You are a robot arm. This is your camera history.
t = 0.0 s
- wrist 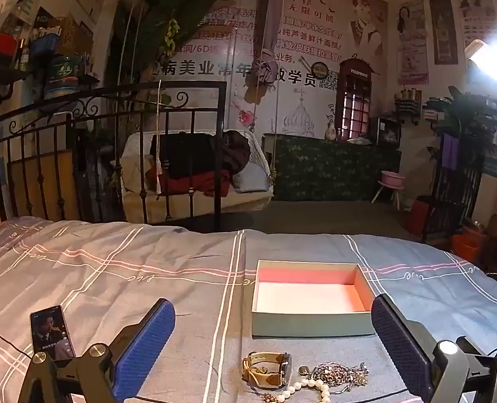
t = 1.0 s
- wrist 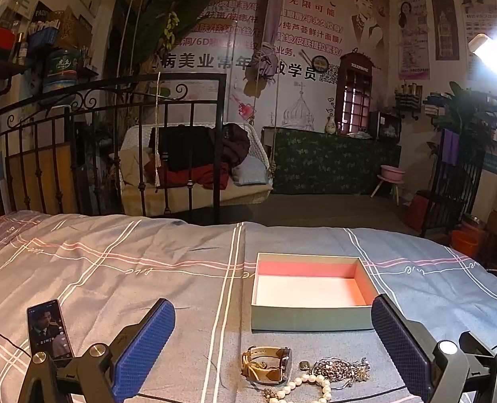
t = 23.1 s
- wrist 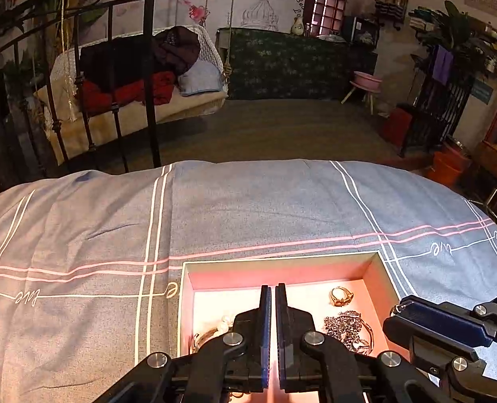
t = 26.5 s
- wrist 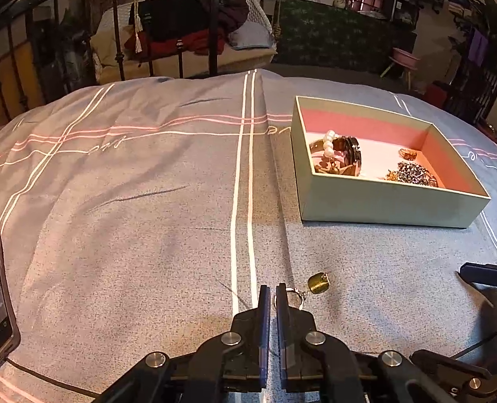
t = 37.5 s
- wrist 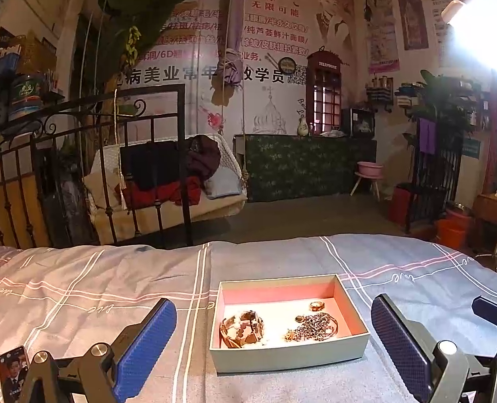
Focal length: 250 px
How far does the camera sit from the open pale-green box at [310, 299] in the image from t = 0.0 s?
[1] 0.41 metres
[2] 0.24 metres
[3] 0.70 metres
[1] 0.41 metres
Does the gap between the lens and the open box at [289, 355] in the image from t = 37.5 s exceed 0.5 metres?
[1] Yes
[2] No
[2] No
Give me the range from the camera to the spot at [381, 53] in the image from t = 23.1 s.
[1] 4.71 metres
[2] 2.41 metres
[2] 2.41 metres
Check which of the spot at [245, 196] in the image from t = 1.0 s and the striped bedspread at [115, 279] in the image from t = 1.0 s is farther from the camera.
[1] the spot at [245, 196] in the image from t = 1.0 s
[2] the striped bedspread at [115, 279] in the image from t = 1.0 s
[1] the spot at [245, 196] in the image from t = 1.0 s
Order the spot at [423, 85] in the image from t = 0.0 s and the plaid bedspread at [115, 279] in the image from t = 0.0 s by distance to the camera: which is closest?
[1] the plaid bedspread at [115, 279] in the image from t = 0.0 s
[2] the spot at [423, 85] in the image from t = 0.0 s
[1] the plaid bedspread at [115, 279] in the image from t = 0.0 s
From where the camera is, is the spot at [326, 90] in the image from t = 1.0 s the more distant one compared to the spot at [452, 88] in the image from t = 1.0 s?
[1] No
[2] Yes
[2] Yes
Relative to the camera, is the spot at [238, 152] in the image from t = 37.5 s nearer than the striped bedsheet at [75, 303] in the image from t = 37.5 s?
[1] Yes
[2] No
[2] No
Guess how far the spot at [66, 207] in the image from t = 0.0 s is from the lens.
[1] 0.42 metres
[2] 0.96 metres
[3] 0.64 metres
[2] 0.96 metres
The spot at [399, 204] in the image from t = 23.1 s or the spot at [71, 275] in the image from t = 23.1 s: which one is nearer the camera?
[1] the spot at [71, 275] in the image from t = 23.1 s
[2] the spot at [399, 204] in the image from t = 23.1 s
[1] the spot at [71, 275] in the image from t = 23.1 s
